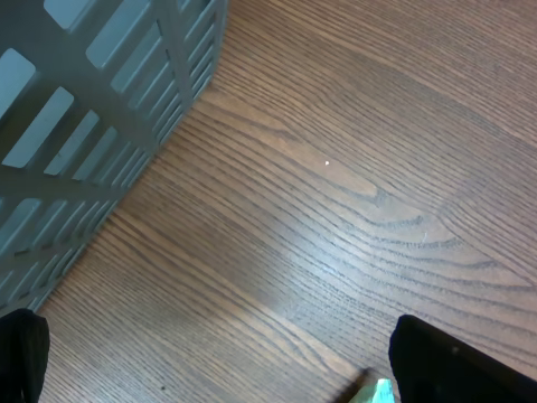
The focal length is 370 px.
The move that takes the tool tip to the grey slatted basket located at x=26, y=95, in its own frame, is 52 mm left, 54 mm up and 34 mm forward.
